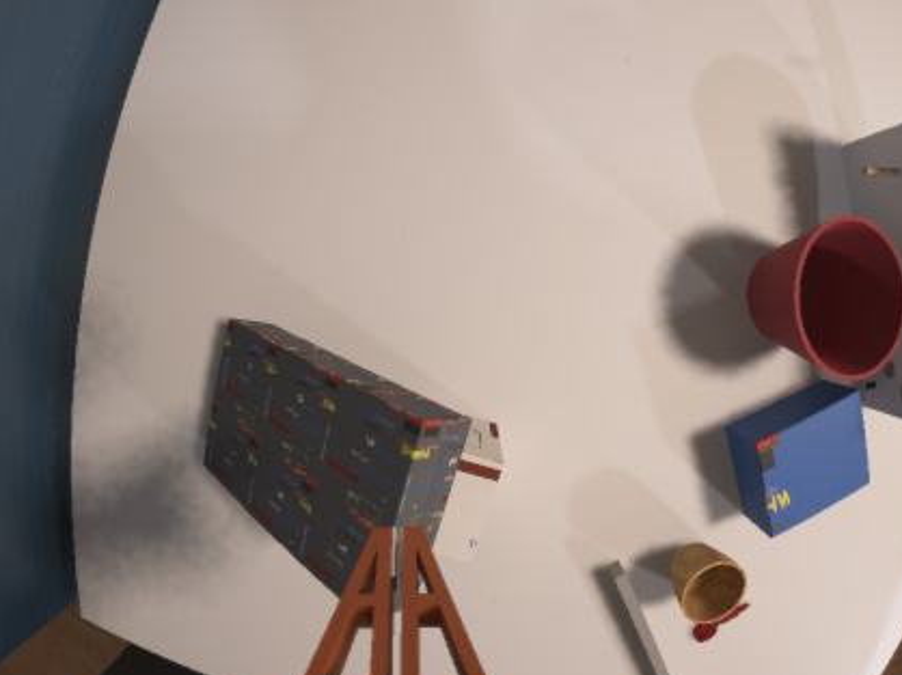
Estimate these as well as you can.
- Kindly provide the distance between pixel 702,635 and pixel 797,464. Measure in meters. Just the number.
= 0.156
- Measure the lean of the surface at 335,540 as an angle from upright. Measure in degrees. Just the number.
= 53
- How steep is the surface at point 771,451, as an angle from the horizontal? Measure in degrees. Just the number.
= 1
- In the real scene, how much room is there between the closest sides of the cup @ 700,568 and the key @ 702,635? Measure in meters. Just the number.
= 0.036
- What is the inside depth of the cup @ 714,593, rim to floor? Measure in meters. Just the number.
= 0.033
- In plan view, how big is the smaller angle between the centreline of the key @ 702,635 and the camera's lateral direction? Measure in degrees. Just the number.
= 29
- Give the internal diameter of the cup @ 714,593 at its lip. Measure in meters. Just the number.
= 0.043
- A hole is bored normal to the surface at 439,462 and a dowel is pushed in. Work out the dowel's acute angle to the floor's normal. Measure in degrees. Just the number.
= 53
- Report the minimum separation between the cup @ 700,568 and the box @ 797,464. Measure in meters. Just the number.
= 0.026
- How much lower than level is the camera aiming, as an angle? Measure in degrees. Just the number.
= 85
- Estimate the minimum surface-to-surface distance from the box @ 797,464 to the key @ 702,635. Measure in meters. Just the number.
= 0.079
